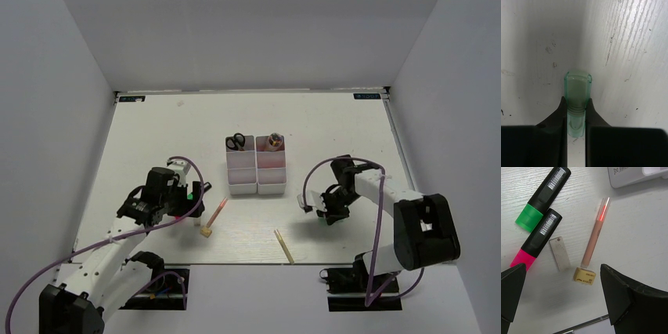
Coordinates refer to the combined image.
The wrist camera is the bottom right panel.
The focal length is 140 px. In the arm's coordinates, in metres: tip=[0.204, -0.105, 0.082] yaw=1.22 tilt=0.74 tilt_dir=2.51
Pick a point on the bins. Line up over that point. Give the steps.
Bins: at (629, 177)
Spot straight below the gripper: (553, 255)
Error right in the image ≈ 0.092 m
Error up in the image ≈ 0.106 m
Image right, in the arm's axes = (cos(yaw), sin(yaw)) = (cos(1.22), sin(1.22)) = (0.344, 0.939)
Image up, in the arm's axes = (-sin(yaw), cos(yaw)) = (-0.939, 0.344)
Move = error right · image right + error up · image up = 0.092 · (0.344, 0.939) + 0.106 · (-0.939, 0.344) = (-0.068, 0.123) m
Target = tip + move = (0.204, -0.105) + (-0.068, 0.123) = (0.136, 0.018) m
Distance to move = √((-0.068)² + 0.123²) = 0.141 m
Lined up before the move (within 0.02 m)? 0.141 ≥ 0.02, so no
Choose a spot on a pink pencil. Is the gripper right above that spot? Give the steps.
Pink pencil: at (595, 236)
Spot straight below the gripper: (553, 255)
Error right in the image ≈ 0.068 m
Error up in the image ≈ 0.028 m
Image right, in the arm's axes = (cos(yaw), sin(yaw)) = (cos(1.22), sin(1.22)) = (0.344, 0.939)
Image up, in the arm's axes = (-sin(yaw), cos(yaw)) = (-0.939, 0.344)
Move = error right · image right + error up · image up = 0.068 · (0.344, 0.939) + 0.028 · (-0.939, 0.344) = (-0.003, 0.073) m
Target = tip + move = (0.204, -0.105) + (-0.003, 0.073) = (0.201, -0.032) m
Distance to move = √((-0.003)² + 0.073²) = 0.073 m
Lined up (within 0.02 m)? 0.073 ≥ 0.02, so no
